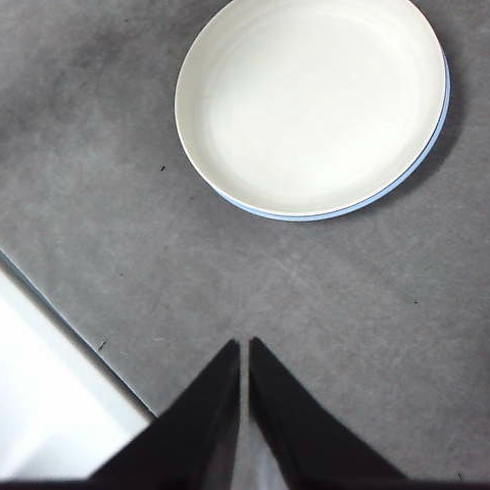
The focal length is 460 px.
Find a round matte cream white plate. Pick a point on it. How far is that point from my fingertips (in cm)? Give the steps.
Where the fingertips would meet: pixel (245, 354), depth ~ 12.3 cm
Round matte cream white plate: pixel (311, 102), depth ~ 37.2 cm
Ahead = object depth - fingertip depth = 37.2 - 12.3 = 24.9 cm
Right of the fingertips ~ 5.5 cm
Down from the fingertips ~ -14.3 cm
Total distance = sqrt(ahead**2 + right**2 + down**2) = sqrt(24.9**2 + 5.5**2 + (-14.3)**2) = 29.2 cm
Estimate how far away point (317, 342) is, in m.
0.320
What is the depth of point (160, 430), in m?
0.079
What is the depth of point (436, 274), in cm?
30.9
